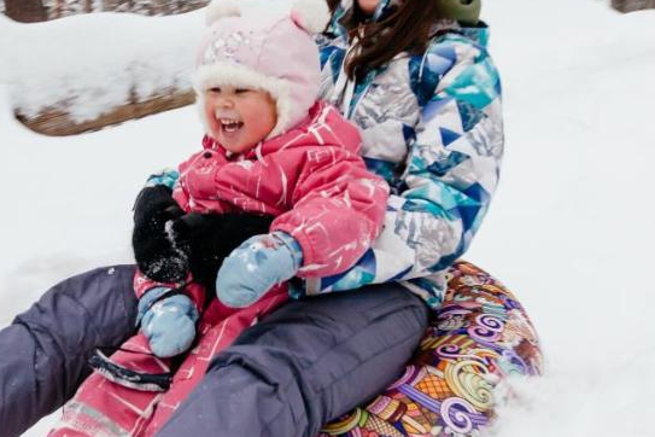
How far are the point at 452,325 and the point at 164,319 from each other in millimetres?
789

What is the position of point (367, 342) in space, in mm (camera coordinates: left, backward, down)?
(-83, -1561, 279)

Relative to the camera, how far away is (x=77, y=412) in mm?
1475

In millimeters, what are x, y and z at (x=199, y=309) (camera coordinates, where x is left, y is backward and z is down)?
(314, -1663, 225)

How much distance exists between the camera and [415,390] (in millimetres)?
1643

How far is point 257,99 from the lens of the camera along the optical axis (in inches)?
69.3

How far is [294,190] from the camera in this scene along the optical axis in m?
1.71

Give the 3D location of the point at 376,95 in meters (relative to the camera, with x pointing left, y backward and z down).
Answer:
(-0.12, -1.98, -0.32)

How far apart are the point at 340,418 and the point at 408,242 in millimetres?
436

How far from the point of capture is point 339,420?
1.55 meters

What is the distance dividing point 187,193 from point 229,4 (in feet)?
1.72

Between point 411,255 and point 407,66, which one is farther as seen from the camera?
point 407,66

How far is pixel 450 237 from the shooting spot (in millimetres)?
1732

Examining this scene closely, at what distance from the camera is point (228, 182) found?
177 centimetres

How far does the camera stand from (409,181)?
1821 millimetres

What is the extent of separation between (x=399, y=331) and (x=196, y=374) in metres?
0.49

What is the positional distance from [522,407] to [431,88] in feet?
2.75

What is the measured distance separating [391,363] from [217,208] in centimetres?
60

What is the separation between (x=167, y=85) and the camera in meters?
4.53
